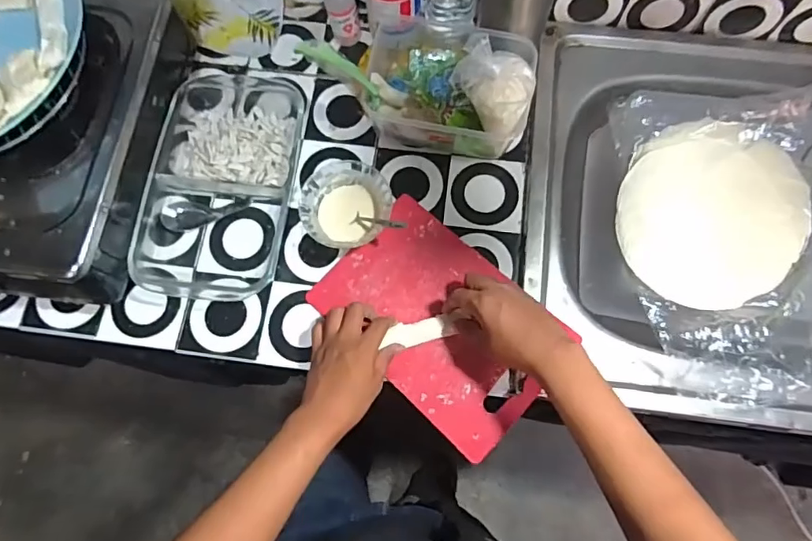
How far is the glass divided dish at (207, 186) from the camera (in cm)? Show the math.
Edges: (244, 73), (193, 298)
Physical span ≈ 29.7 cm
Apparent span = √((244 - 193)² + (298 - 73)²) = 231 px
Focal length ≈ 500 px
Depth = focal length × physical span / apparent span = 500 × 29.7 / 231 = 64.3 cm
